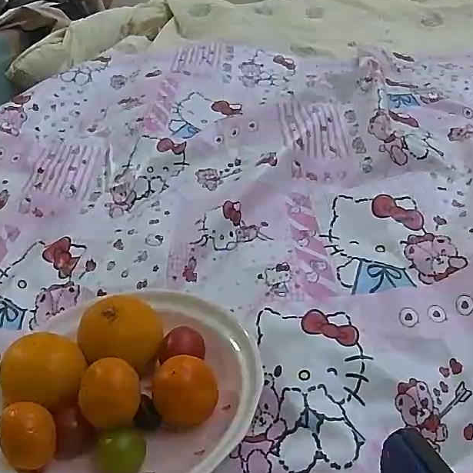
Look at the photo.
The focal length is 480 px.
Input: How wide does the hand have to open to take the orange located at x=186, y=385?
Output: around 4.1 cm
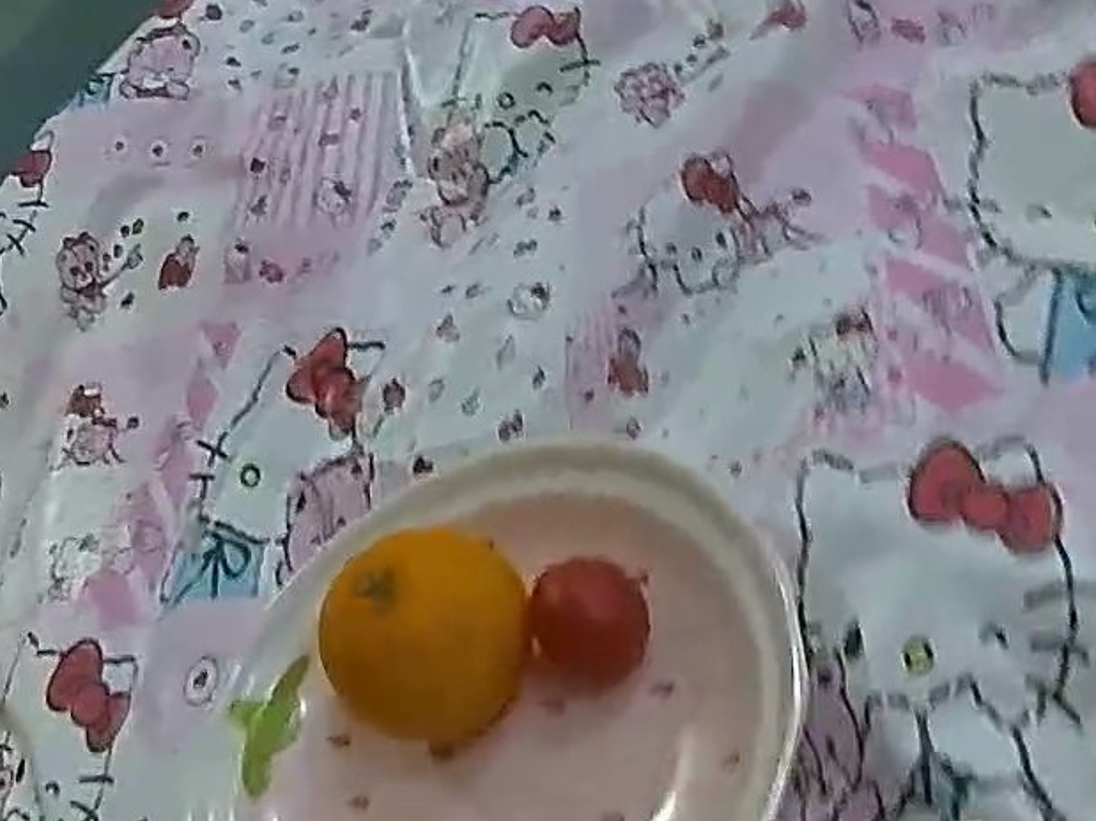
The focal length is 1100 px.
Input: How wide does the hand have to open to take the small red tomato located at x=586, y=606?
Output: around 3.3 cm
